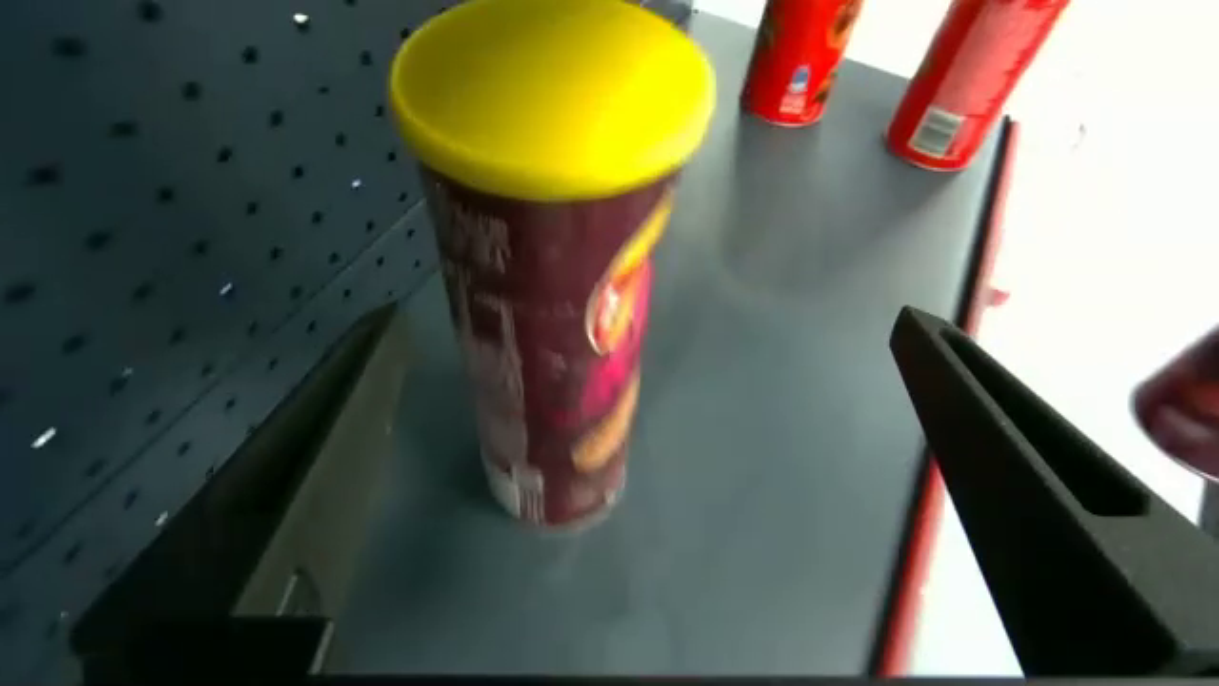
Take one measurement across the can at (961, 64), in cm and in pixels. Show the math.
Physical size ≈ 6.0 cm
Edges: (930, 46), (1008, 93)
Size in pixels = √((1008 − 930)² + (93 − 46)²) = 91 px
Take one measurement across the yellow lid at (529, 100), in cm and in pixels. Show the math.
Physical size ≈ 6.8 cm
Edges: (391, 100), (713, 100)
Size in pixels = 713 − 391 = 322 px
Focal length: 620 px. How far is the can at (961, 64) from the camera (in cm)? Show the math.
Distance from the camera = focal length × physical size / size in pixels = 620 × 6.0 / 91 = 40.9 cm
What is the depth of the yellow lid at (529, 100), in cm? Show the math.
Distance from the camera = focal length × physical size / size in pixels = 620 × 6.8 / 322 = 13.1 cm
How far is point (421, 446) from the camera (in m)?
0.306
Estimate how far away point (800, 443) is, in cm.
31.5
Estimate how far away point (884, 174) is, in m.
0.453
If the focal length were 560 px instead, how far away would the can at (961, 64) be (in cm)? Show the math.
Distance from the camera = focal length × physical size / size in pixels = 560 × 6.0 / 91 = 36.9 cm
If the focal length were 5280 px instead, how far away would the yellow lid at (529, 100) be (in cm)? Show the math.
Distance from the camera = focal length × physical size / size in pixels = 5280 × 6.8 / 322 = 111.5 cm
